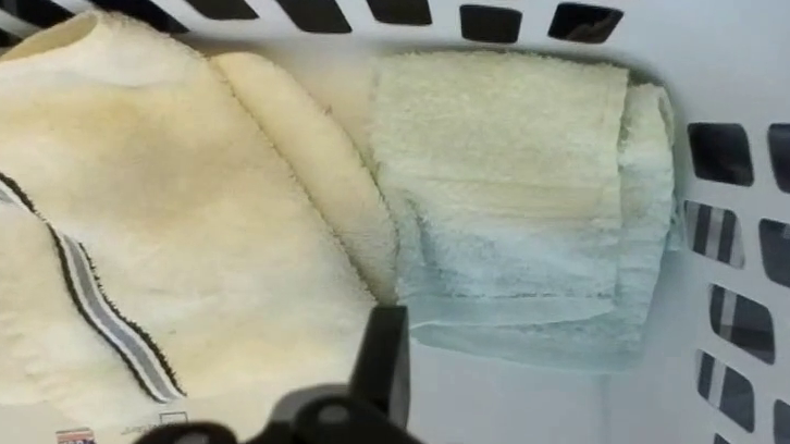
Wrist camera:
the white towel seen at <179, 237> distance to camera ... 0.310 m
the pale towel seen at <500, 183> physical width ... 0.120 m
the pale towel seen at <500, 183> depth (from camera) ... 0.328 m
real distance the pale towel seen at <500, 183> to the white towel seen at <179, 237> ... 0.128 m
